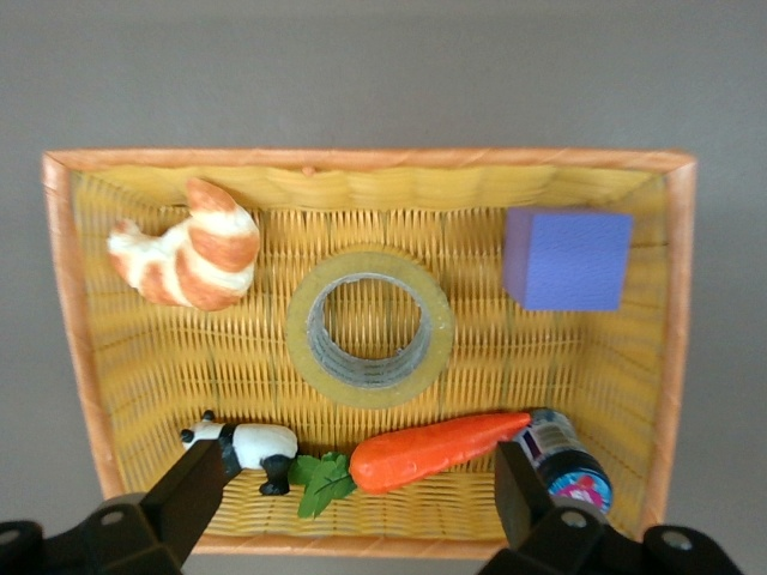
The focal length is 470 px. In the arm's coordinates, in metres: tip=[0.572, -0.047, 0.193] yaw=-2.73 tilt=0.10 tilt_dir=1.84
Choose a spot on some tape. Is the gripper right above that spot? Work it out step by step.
Tape: pixel (357, 382)
Spot straight below the gripper: (377, 324)
Offset right in the picture ≈ -0.013 m
Offset up in the picture ≈ -0.030 m
Picture right, in the arm's axes = (cos(yaw), sin(yaw)) = (cos(-2.73), sin(-2.73)) = (-0.916, -0.400)
Picture up, in the arm's axes = (-sin(yaw), cos(yaw)) = (0.400, -0.916)
Move = offset right * picture right + offset up * picture up = -0.013 * (-0.916, -0.400) + (-0.030) * (0.400, -0.916) = (0.000, 0.033) m
Target = tip + move = (0.572, -0.047) + (0.000, 0.033) = (0.572, -0.014) m
Length of the move = sqrt(0.000^2 + 0.033^2) = 0.033 m
Lined up (within 0.02 m)? 0.033 >= 0.02, so no
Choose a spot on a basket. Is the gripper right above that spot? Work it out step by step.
Basket: pixel (156, 365)
Spot straight below the gripper: (377, 324)
Offset right in the picture ≈ -0.171 m
Offset up in the picture ≈ -0.028 m
Picture right, in the arm's axes = (cos(yaw), sin(yaw)) = (cos(-2.73), sin(-2.73)) = (-0.916, -0.400)
Picture up, in the arm's axes = (-sin(yaw), cos(yaw)) = (0.400, -0.916)
Move = offset right * picture right + offset up * picture up = -0.171 * (-0.916, -0.400) + (-0.028) * (0.400, -0.916) = (0.145, 0.094) m
Target = tip + move = (0.572, -0.047) + (0.145, 0.094) = (0.717, 0.047) m
Length of the move = sqrt(0.145^2 + 0.094^2) = 0.173 m
Lined up (within 0.02 m)? 0.173 >= 0.02, so no
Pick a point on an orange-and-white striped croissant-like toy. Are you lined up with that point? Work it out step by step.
Orange-and-white striped croissant-like toy: pixel (198, 266)
Spot straight below the gripper: (377, 324)
Offset right in the picture ≈ -0.114 m
Offset up in the picture ≈ 0.054 m
Picture right, in the arm's axes = (cos(yaw), sin(yaw)) = (cos(-2.73), sin(-2.73)) = (-0.916, -0.400)
Picture up, in the arm's axes = (-sin(yaw), cos(yaw)) = (0.400, -0.916)
Move = offset right * picture right + offset up * picture up = -0.114 * (-0.916, -0.400) + 0.054 * (0.400, -0.916) = (0.126, -0.004) m
Target = tip + move = (0.572, -0.047) + (0.126, -0.004) = (0.698, -0.051) m
Length of the move = sqrt(0.126^2 + (-0.004)^2) = 0.126 m
Lined up (within 0.02 m)? 0.126 >= 0.02, so no
